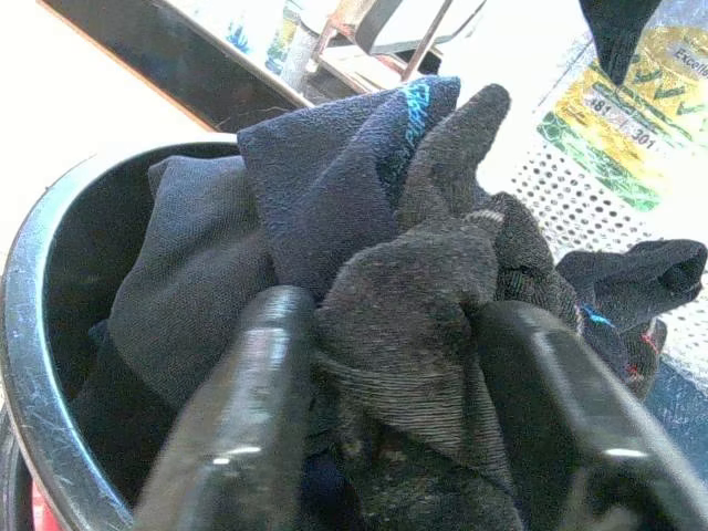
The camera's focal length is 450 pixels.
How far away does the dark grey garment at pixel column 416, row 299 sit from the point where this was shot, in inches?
Maybe 3.7 inches.
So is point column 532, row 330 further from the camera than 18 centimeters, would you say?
nope
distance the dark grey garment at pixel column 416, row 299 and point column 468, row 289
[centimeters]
About 1.3 centimeters.
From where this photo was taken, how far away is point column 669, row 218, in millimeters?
259 millimeters.
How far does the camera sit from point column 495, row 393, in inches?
I'd say 3.5 inches.
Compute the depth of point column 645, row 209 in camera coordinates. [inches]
Point column 645, row 209 sits about 10.4 inches away.
